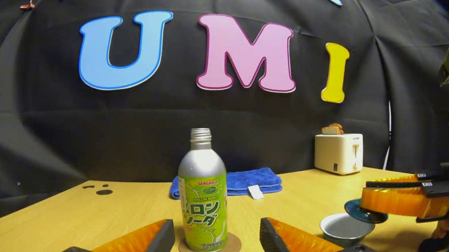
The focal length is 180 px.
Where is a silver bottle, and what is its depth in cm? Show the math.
Position in the image: (203, 196)
Opposite edges: (179, 192), (226, 190)
Size in pixels = √((226 - 179)² + (192 - 190)²) = 47 px
Actual size ≈ 5.8 cm
Distance from the camera = focal length × actual size / size in pixels = 180 × 5.8 / 47 = 22.2 cm
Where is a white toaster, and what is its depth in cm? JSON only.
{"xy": [338, 154], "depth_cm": 58.6}
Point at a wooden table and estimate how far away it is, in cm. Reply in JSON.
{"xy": [118, 214], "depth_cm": 33.0}
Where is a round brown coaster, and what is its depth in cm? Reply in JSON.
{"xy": [232, 246], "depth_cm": 22.8}
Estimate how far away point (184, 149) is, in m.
0.581
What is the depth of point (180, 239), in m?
0.252
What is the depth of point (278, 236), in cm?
10.5
